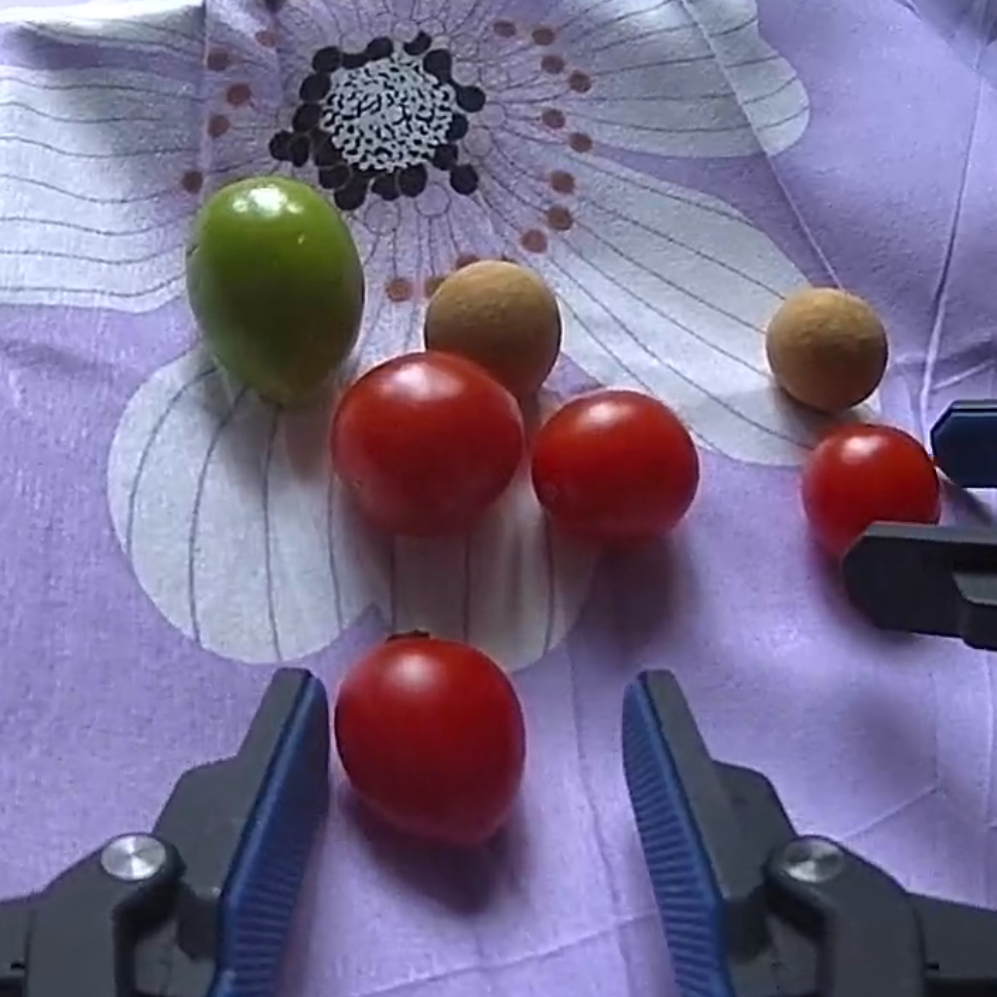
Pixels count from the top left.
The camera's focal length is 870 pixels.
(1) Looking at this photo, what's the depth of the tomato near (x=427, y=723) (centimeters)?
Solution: Its depth is about 11.0 cm.
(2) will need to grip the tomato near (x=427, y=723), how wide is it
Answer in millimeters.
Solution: The tomato near (x=427, y=723): about 26 mm.
